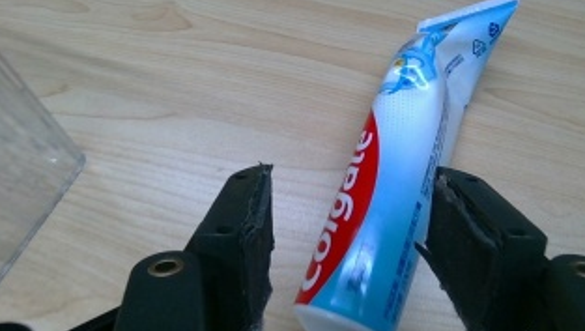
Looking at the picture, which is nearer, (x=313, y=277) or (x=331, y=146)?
(x=313, y=277)

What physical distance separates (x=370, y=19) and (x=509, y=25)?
83mm

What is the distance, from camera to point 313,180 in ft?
0.63

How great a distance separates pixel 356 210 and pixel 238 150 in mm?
79

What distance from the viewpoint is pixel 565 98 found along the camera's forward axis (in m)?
0.21

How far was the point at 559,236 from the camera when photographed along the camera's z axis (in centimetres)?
17.2

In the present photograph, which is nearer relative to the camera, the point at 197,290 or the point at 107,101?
the point at 197,290

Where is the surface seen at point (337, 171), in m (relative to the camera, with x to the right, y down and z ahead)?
(0.022, 0.003, 0.195)

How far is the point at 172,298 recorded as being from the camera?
6.3cm

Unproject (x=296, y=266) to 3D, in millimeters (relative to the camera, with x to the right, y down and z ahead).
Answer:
(2, 43, 172)

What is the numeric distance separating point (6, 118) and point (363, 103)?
0.15 meters

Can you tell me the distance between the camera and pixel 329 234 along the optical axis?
146mm

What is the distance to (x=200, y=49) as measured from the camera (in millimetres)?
239

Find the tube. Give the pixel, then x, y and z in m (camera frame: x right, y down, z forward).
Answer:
(389,186), at (0.037, 0.008, 0.151)

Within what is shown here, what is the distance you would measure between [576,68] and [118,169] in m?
0.25

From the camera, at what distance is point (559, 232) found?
0.17 m

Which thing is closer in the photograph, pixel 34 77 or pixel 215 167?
pixel 215 167

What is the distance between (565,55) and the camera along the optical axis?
225 mm
